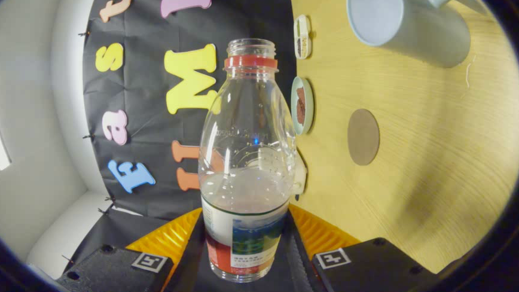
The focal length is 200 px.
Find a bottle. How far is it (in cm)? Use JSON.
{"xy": [247, 154], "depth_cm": 9.5}
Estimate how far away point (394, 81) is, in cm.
19.1
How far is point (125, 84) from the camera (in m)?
1.002
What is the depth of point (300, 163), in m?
0.582
